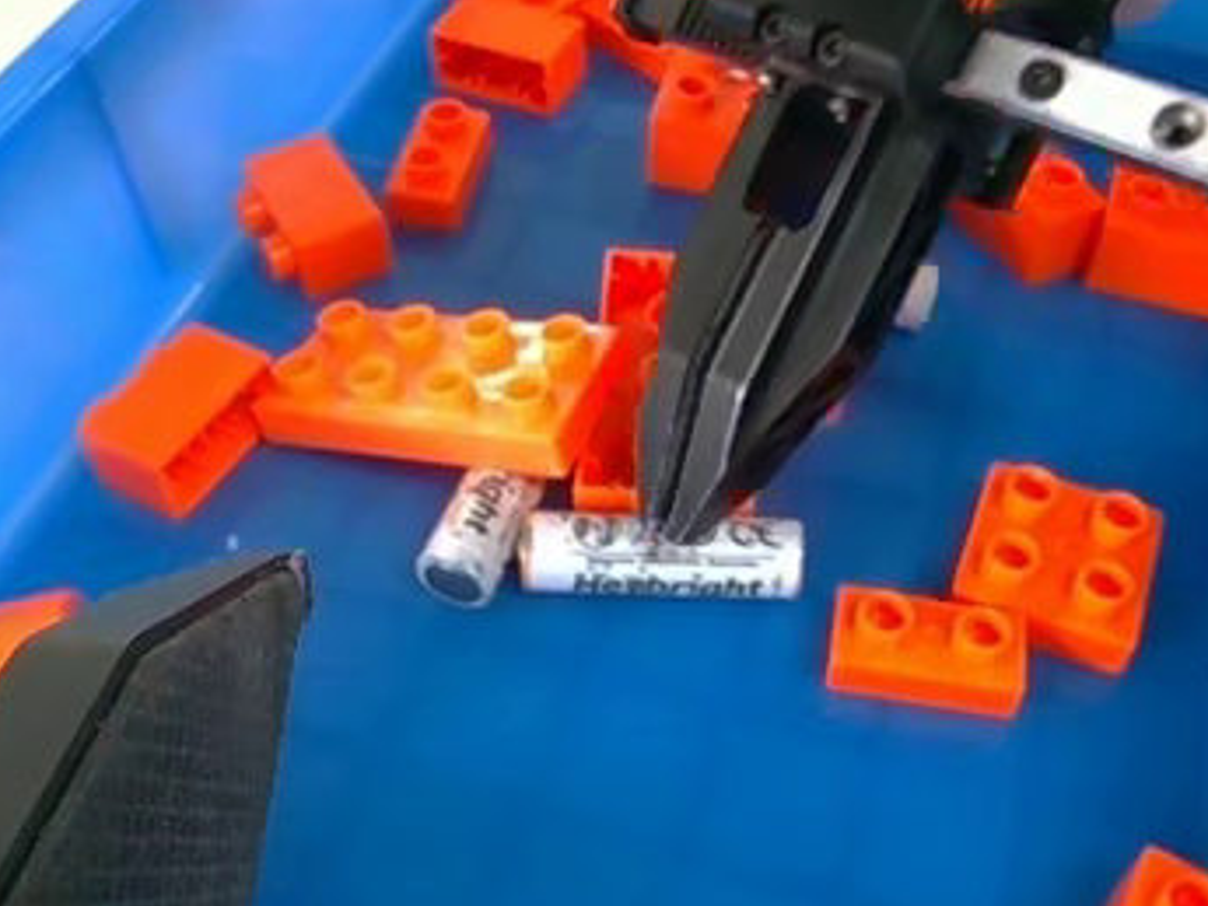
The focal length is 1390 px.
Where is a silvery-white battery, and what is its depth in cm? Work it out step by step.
Position in the image: (568, 550)
Endpoints: (519, 552), (802, 561)
Size in the image = sqrt((802 - 519)^2 + (561 - 552)^2) = 283 px
Actual size: about 4.6 cm
Depth = focal length * actual size / size in the image = 1390 * 4.6 / 283 = 22.6 cm
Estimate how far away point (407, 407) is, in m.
0.237
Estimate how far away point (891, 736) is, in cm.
21.5
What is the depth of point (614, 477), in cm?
23.6
